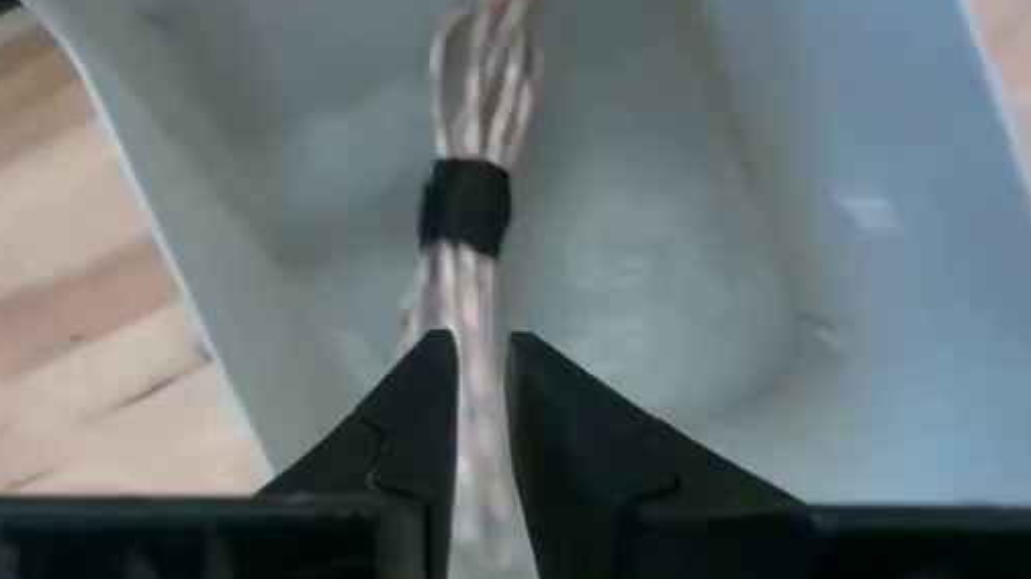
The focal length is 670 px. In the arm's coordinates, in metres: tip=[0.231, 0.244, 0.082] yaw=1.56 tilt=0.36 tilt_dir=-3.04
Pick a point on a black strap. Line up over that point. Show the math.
Black strap: pixel (465, 217)
Going straight down, the gripper lands at: (469, 335)
Gap right in the picture ≈ 0.000 m
Gap up in the picture ≈ 0.030 m
Picture right, in the arm's axes = (cos(yaw), sin(yaw)) = (cos(1.56), sin(1.56)) = (0.011, 1.000)
Picture up, in the arm's axes = (-sin(yaw), cos(yaw)) = (-1.000, 0.011)
Move = gap right * picture right + gap up * picture up = 0.000 * (0.011, 1.000) + 0.030 * (-1.000, 0.011) = (-0.030, 0.000) m
New position = tip + move = (0.231, 0.244) + (-0.030, 0.000) = (0.201, 0.244) m
Distance to move = sqrt((-0.030)^2 + 0.000^2) = 0.030 m
Already lined up (within 0.02 m)? 0.030 >= 0.02, so no
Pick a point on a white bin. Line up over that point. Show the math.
White bin: pixel (778, 260)
Going straight down, the gripper lands at: (469, 335)
Gap right in the picture ≈ 0.087 m
Gap up in the picture ≈ 0.019 m
Picture right, in the arm's axes = (cos(yaw), sin(yaw)) = (cos(1.56), sin(1.56)) = (0.011, 1.000)
Picture up, in the arm's axes = (-sin(yaw), cos(yaw)) = (-1.000, 0.011)
Move = gap right * picture right + gap up * picture up = 0.087 * (0.011, 1.000) + 0.019 * (-1.000, 0.011) = (-0.018, 0.087) m
New position = tip + move = (0.231, 0.244) + (-0.018, 0.087) = (0.213, 0.331) m
Distance to move = sqrt((-0.018)^2 + 0.087^2) = 0.089 m
Already lined up (within 0.02 m)? 0.089 >= 0.02, so no
